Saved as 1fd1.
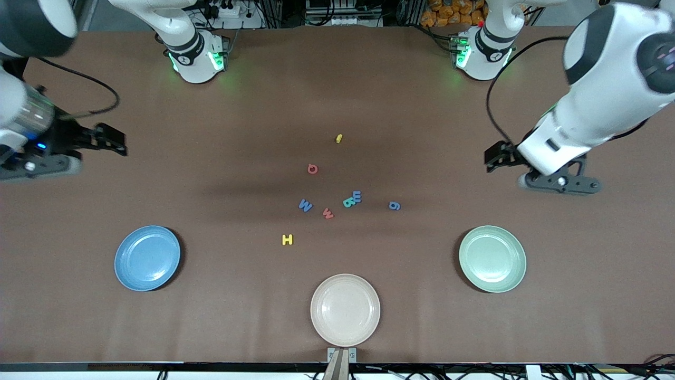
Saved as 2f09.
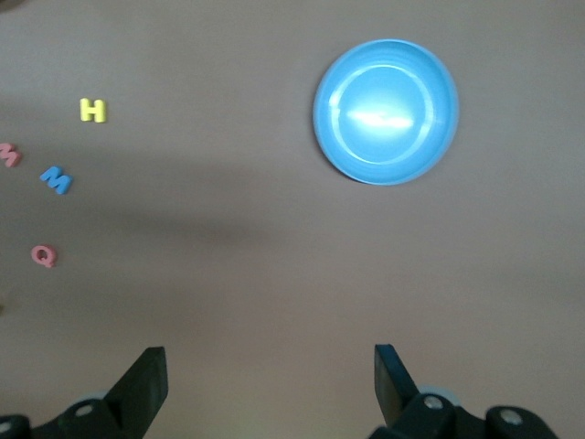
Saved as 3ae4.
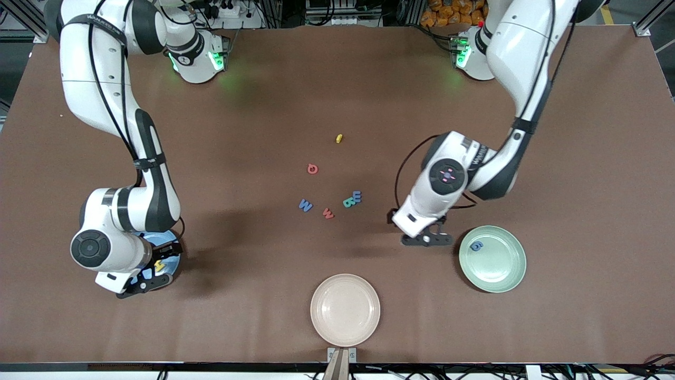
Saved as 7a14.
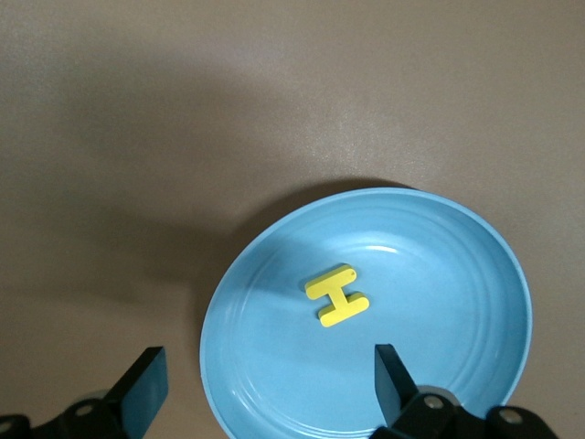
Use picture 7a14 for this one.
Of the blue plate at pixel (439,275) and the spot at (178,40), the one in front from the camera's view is the spot at (178,40).
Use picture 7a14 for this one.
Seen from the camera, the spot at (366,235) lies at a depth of 21 centimetres.
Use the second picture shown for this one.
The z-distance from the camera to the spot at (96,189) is 54 centimetres.
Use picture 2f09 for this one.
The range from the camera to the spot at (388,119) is 51 centimetres.
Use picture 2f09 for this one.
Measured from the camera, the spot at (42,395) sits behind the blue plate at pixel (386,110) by 11 centimetres.
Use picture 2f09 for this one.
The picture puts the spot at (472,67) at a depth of 50 centimetres.
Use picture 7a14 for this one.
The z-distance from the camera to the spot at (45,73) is 17 centimetres.
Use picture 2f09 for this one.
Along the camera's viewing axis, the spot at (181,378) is 61 centimetres out.
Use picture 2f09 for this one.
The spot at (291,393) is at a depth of 62 centimetres.
